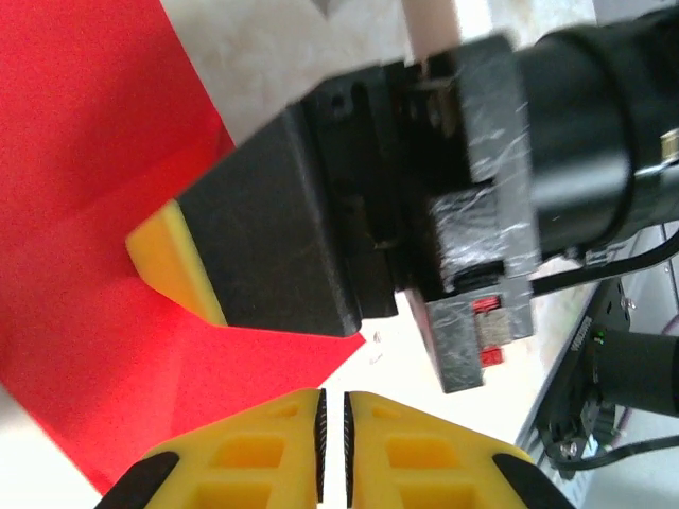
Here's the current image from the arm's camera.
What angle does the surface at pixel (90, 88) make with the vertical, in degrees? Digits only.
89

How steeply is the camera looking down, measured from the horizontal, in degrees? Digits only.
49

